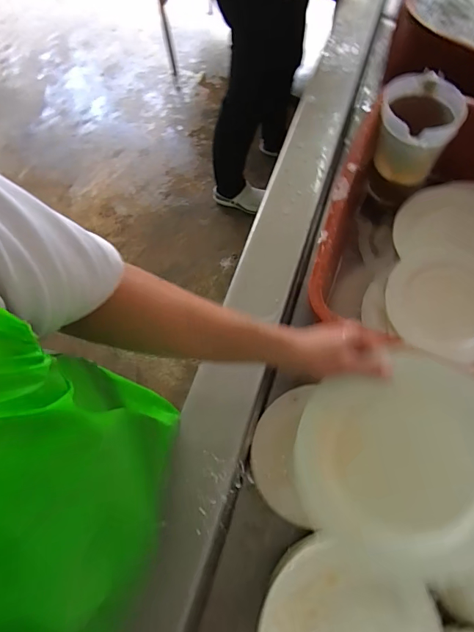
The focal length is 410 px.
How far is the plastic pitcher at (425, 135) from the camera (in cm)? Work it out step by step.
Opposite edges: (416, 72), (416, 186)
Real size ~ 21.9 cm
Size in the image = 186 - 72 = 114 px
Distance = focal length * real size / size in the image = 410 * 21.9 / 114 = 78.8 cm
